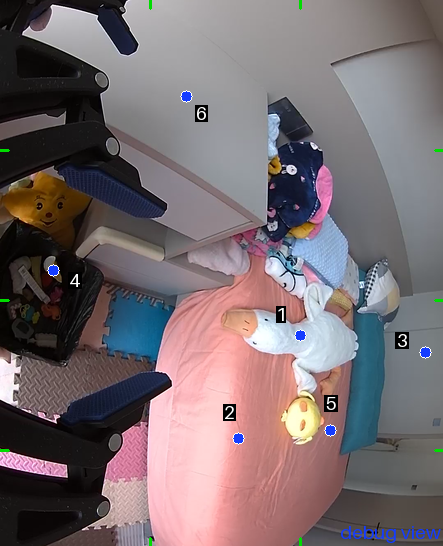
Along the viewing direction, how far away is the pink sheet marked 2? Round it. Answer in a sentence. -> From the lens, the pink sheet marked 2 is about 27 inches away.
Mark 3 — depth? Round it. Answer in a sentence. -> The estimated depth of mark 3 from the camera is 74 inches.
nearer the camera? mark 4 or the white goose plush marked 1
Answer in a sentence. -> Out of mark 4 and the white goose plush marked 1, closest to the camera is mark 4.
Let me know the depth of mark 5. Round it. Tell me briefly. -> The z-distance from the camera to mark 5 is 47 inches.
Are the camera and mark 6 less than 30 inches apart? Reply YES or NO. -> YES
